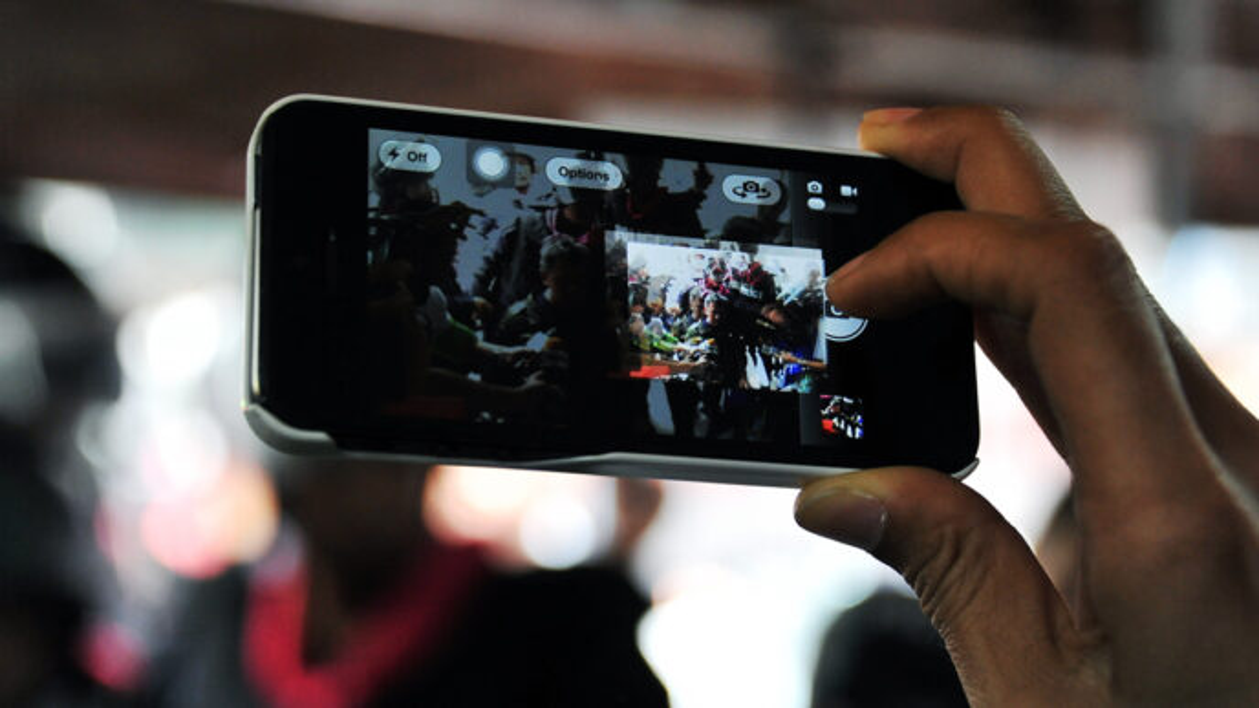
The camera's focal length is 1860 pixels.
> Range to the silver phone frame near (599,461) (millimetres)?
about 307 mm
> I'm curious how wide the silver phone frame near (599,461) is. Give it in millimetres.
about 60 mm
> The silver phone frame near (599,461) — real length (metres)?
about 0.124 m
